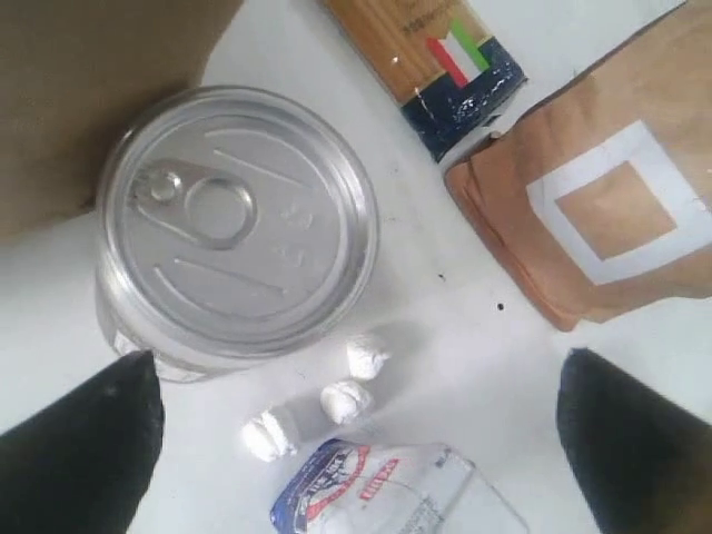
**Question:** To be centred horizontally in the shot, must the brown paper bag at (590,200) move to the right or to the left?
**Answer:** Left

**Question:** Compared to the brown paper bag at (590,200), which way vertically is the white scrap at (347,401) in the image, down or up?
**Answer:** Down

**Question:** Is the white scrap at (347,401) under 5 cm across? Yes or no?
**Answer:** Yes

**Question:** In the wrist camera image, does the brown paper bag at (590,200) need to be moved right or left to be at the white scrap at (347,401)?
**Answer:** Left

